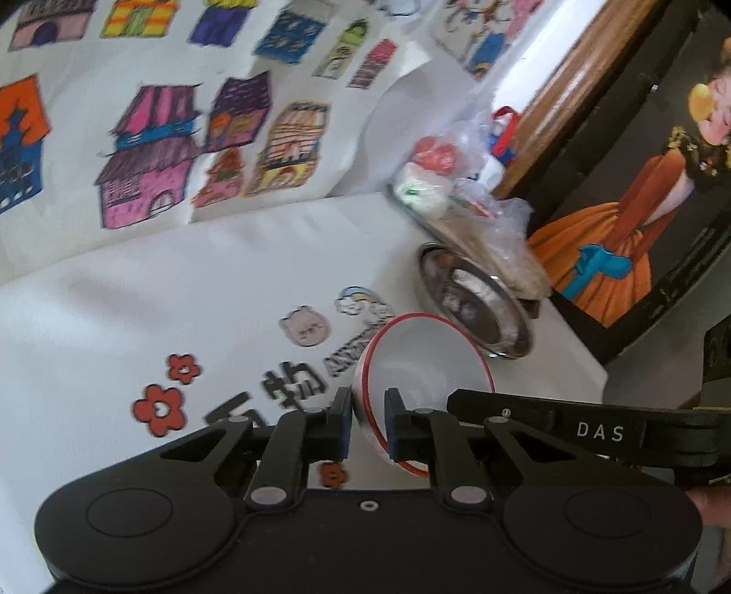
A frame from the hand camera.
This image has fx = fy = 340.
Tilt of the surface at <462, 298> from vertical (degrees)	82
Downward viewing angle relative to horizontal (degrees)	36
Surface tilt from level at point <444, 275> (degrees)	27
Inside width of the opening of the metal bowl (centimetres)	14.5
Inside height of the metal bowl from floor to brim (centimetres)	2.4
